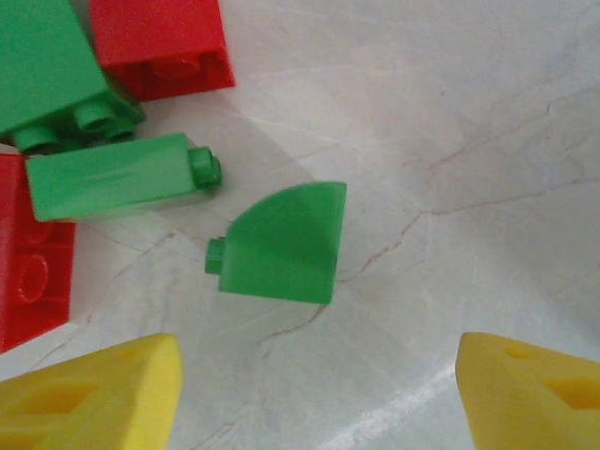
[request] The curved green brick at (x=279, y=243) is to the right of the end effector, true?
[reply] Nope.
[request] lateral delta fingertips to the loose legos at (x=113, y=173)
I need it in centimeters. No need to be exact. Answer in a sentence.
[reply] The lateral move that lines the hand up with the loose legos at (x=113, y=173) is 5 centimeters left.
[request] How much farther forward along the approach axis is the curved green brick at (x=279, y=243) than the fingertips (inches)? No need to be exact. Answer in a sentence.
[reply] The curved green brick at (x=279, y=243) lies ahead of the gripper tips, along the gripper axis, by 1 inch.
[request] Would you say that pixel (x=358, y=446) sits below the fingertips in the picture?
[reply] Yep.
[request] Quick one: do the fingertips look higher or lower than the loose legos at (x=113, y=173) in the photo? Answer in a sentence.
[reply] The fingertips are lower in the photo.
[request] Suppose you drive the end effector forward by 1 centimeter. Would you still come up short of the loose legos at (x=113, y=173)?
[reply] Yep.
